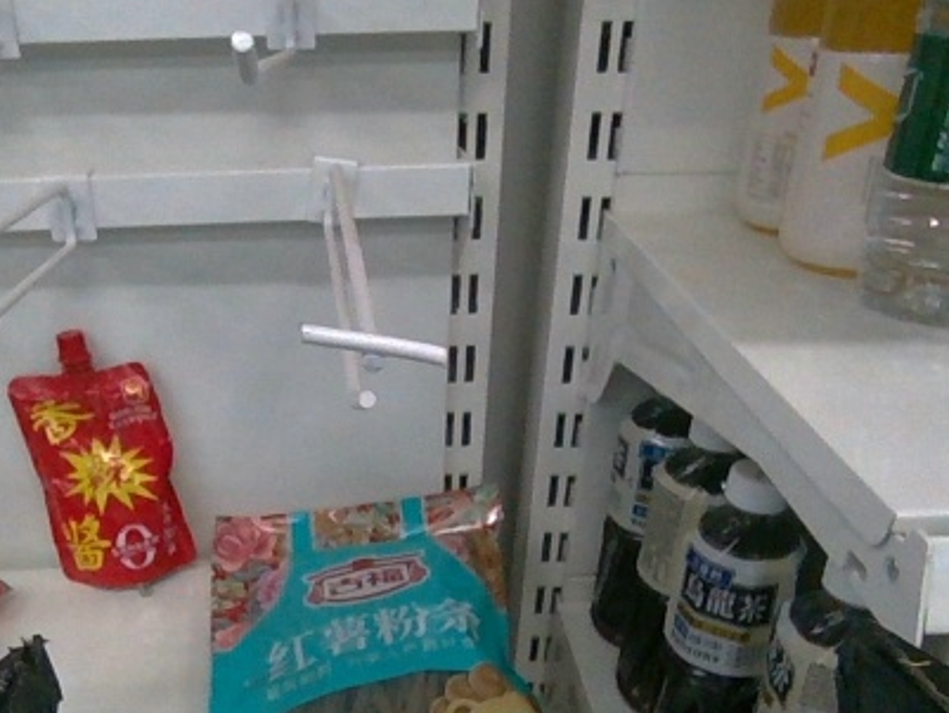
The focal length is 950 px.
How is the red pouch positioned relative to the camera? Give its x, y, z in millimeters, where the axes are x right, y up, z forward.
(-168, 32, 612)
